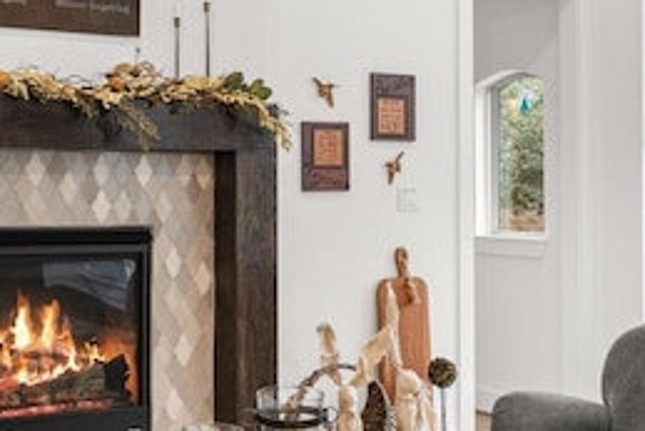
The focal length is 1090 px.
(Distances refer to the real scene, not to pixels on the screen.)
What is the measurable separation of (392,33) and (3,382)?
243cm

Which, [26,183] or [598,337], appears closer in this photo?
[26,183]

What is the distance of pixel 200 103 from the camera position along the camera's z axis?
4209 millimetres

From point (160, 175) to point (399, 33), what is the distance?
4.90 ft

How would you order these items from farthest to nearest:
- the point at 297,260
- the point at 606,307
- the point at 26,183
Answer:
the point at 606,307 > the point at 297,260 > the point at 26,183

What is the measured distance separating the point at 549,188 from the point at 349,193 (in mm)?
1564

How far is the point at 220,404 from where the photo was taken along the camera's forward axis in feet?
14.6

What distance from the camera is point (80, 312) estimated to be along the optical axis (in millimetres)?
4230

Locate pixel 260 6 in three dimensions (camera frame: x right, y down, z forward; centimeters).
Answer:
(-26, -87, 455)

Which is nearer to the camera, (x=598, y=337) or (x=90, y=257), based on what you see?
(x=90, y=257)

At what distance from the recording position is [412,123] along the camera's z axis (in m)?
5.23

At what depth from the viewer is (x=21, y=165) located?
13.2 feet

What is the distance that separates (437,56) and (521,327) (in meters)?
1.77

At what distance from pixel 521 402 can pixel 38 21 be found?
2.26 m

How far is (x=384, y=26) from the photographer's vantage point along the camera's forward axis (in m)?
5.18

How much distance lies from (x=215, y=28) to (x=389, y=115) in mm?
1085

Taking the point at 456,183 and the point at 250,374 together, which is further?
the point at 456,183

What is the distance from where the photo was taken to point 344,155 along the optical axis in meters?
5.01

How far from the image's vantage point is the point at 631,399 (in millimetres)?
3903

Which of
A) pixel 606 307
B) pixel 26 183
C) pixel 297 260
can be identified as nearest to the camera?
pixel 26 183

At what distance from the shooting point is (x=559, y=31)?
5984 mm

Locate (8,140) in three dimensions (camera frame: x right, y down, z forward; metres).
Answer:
(-1.11, -0.27, 3.78)

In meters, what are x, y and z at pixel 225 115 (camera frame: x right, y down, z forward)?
(-0.39, -0.39, 4.29)
